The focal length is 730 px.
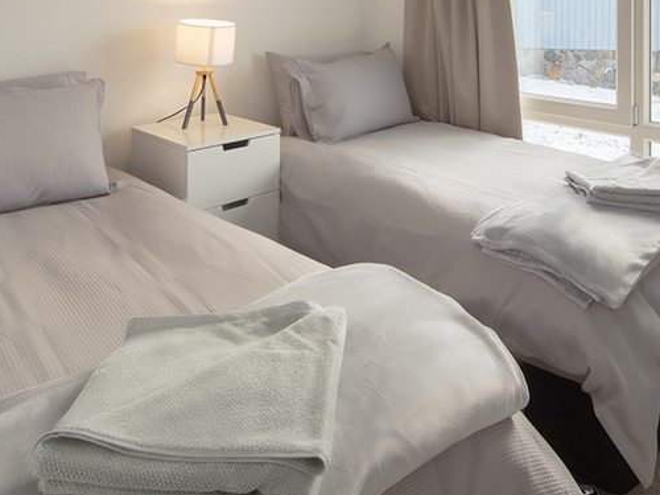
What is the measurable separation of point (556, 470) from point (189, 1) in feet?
7.80

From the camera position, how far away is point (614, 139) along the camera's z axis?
2.91 m

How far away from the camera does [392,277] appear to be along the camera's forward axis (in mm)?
1547

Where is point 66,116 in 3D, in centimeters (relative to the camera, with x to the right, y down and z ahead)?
(-81, -40, 226)

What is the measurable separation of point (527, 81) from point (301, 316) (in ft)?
7.45

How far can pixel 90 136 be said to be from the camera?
7.61 feet

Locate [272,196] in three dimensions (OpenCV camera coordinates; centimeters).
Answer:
(-22, -20, 285)

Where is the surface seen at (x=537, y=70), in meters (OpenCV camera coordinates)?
(0.90, -0.76, 3.10)

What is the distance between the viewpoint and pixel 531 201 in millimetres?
2054

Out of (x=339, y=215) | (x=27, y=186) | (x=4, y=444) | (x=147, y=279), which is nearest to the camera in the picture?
(x=4, y=444)

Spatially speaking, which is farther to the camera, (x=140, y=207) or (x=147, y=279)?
(x=140, y=207)

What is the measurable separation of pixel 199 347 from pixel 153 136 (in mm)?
1677

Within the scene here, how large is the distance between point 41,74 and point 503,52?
5.90 ft

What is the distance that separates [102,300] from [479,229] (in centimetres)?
101

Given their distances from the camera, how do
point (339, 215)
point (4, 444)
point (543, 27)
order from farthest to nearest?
point (543, 27) > point (339, 215) > point (4, 444)

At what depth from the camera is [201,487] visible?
2.98 ft

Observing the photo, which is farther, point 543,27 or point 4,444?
point 543,27

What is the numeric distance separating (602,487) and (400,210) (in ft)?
3.28

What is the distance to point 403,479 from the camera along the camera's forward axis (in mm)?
1123

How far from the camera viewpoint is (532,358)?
5.96 ft

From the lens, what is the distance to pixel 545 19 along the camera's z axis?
119 inches

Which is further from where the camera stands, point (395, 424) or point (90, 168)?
point (90, 168)

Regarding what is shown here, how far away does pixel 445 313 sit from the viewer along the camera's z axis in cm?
141
